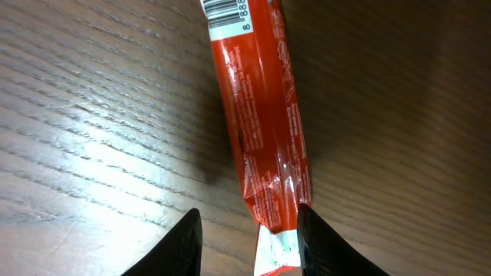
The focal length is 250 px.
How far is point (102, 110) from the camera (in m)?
0.096
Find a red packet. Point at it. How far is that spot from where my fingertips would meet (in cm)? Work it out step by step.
Where the fingertips would meet: at (242, 228), depth ~ 9.5 cm
Red packet: at (246, 24), depth ~ 8.4 cm
Forward = object depth - fingertip depth = 8.4 - 9.5 = -1.1 cm
Right of the fingertips ~ 0.1 cm
Down from the fingertips ~ -7.3 cm
Distance = sqrt(forward**2 + right**2 + down**2) = sqrt((-1.1)**2 + 0.1**2 + (-7.3)**2) = 7.4 cm
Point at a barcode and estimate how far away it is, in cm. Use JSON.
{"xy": [227, 12], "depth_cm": 8.3}
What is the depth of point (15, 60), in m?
0.086
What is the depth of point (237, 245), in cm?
12.6
